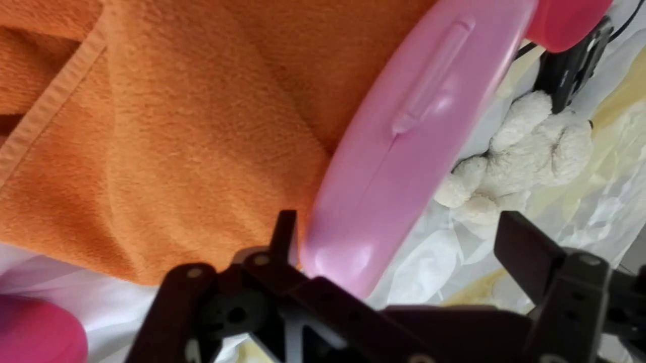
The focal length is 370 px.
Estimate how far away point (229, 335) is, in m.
0.114
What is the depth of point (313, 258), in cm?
16.0
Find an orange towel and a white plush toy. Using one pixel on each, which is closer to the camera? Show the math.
Orange towel: at (187, 99), depth ≈ 12.2 cm
White plush toy: at (537, 155), depth ≈ 42.6 cm
Comparison: 12.2 < 42.6
Closer to the camera: orange towel
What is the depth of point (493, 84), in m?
0.140
